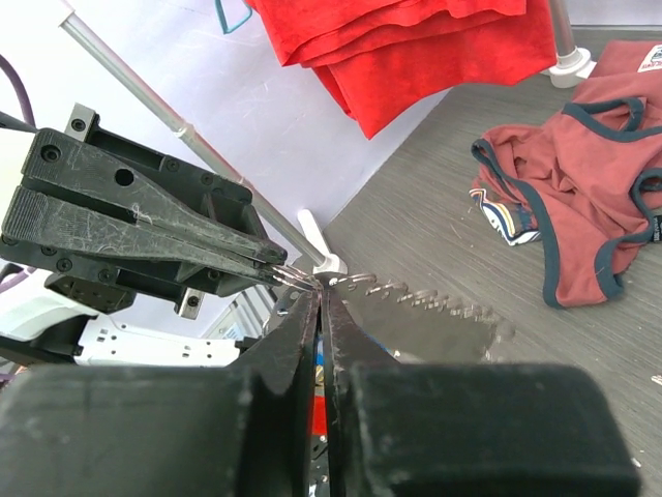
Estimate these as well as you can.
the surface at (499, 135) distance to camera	59 centimetres.
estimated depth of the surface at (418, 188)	72 centimetres.
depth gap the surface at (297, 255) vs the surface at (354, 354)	76 centimetres.
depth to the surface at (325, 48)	54 centimetres.
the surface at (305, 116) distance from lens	76 centimetres.
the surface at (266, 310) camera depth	80 centimetres.
